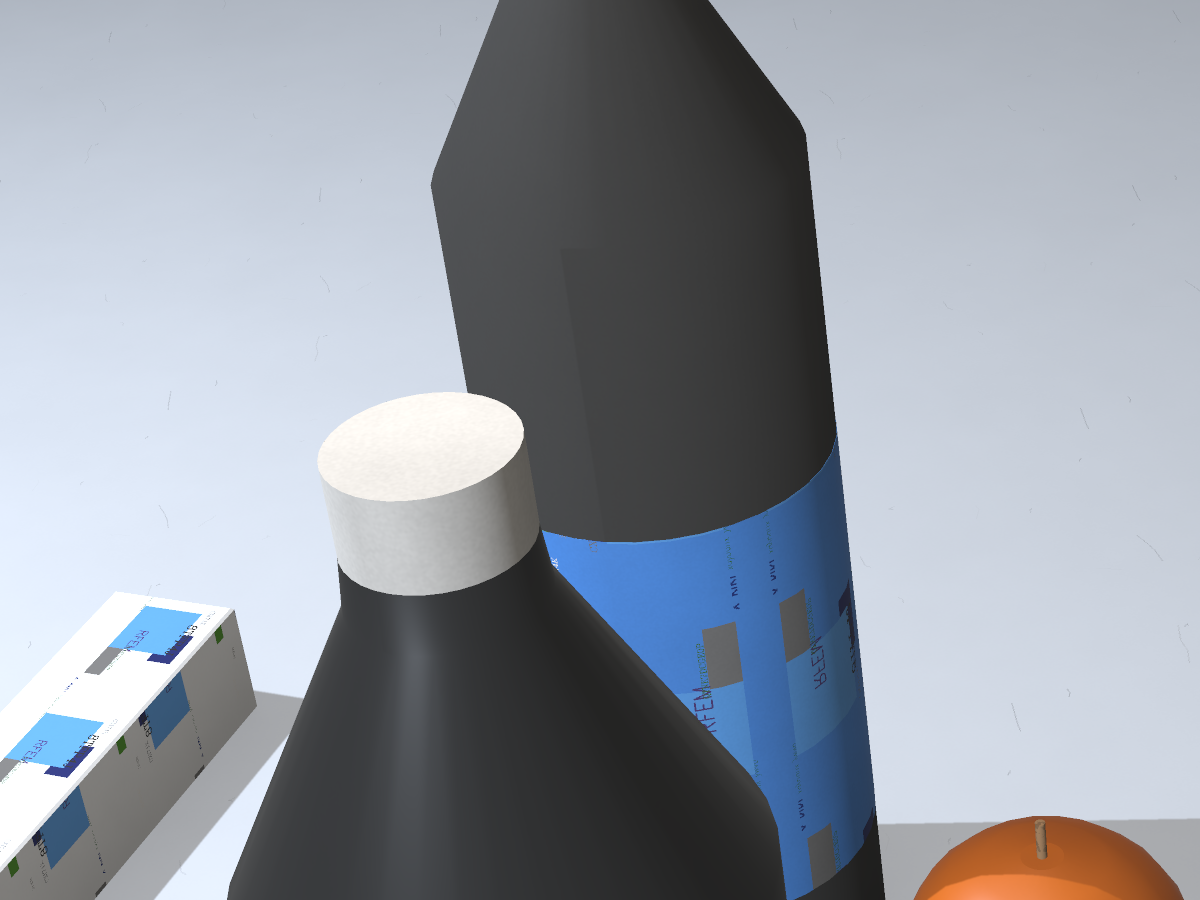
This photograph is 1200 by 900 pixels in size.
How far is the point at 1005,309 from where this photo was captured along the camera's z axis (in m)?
1.071

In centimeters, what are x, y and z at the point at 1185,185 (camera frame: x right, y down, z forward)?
(22.9, -10.3, 113.7)

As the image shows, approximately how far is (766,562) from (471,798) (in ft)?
0.913

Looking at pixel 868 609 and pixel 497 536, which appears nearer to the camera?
pixel 497 536

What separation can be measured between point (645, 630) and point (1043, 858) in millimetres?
110

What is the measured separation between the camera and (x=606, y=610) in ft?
2.269

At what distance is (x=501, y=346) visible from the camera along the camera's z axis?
0.666 meters

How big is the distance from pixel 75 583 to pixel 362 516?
602 mm

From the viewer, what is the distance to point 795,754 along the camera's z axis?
719 mm

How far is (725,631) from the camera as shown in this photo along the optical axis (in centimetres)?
69.3

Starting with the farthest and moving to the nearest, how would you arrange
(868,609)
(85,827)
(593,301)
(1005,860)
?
(868,609) > (85,827) > (1005,860) > (593,301)

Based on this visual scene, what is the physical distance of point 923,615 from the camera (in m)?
0.910

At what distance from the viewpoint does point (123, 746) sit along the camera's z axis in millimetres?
846

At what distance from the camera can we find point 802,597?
70.2cm

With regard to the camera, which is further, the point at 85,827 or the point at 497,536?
the point at 85,827

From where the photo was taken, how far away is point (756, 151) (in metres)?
0.650

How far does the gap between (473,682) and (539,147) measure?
0.246m

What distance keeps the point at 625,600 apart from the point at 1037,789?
0.635 ft

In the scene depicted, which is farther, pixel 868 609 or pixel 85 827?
pixel 868 609

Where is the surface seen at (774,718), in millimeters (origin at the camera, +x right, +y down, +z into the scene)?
(43, 66, 711)

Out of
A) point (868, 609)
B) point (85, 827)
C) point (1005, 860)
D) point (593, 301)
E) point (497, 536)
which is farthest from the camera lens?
point (868, 609)

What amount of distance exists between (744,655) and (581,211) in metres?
0.124

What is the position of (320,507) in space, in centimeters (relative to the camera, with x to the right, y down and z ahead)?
(-9.7, 2.0, 101.4)
